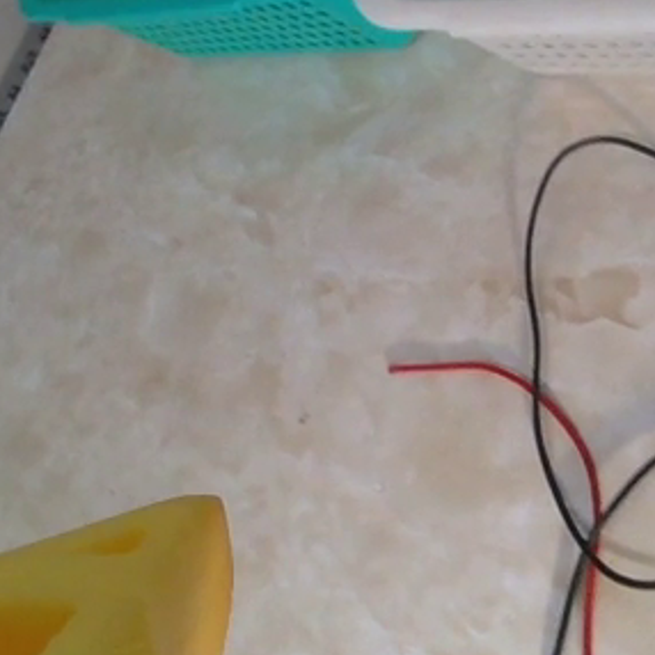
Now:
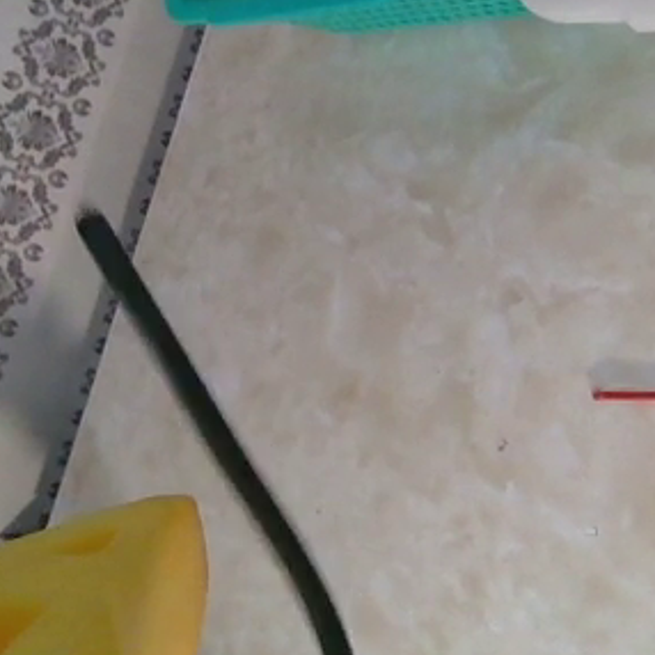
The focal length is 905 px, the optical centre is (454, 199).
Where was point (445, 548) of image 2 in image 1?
[240, 516]
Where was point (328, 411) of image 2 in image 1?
[134, 398]
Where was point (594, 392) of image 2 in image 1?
[390, 367]
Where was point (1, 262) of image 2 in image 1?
out of view
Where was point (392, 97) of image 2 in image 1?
[227, 116]
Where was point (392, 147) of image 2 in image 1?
[223, 159]
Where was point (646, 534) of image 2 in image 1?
[427, 485]
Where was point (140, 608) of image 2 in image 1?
on the gripper
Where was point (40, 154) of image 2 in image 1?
out of view
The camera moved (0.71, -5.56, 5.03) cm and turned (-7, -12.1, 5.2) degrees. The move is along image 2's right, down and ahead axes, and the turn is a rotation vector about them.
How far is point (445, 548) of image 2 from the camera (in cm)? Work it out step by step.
Match in image 1: (240, 516)
Lens distortion: small
With the camera's turn undone = (240, 516) rotated by (7, 12.1, -5.2) degrees = (462, 399)
Disparity in y = 399 − 548 = -149 px
Pixels from centre = 399 − 199 = 200 px
Depth = (focal length × move down − pixels from centre × move ahead) / disparity = (905 × (-5.56) − 200 × 5.03) / (-149) = (-5031.8 − 1006) / (-149) = -6037.8 / (-149) = 40.5 cm
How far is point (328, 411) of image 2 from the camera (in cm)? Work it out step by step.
Match in image 1: (134, 398)
Lens distortion: small
With the camera's turn undone = (134, 398) rotated by (7, 12.1, -5.2) degrees = (354, 296)
Disparity in y = 296 − 411 = -115 px
Pixels from centre = 296 − 199 = 97 px
Depth = (focal length × move down − pixels from centre × move ahead) / disparity = (905 × (-5.56) − 97 × 5.03) / (-115) = (-5031.8 − 487.91) / (-115) = -5519.71 / (-115) = 48.0 cm
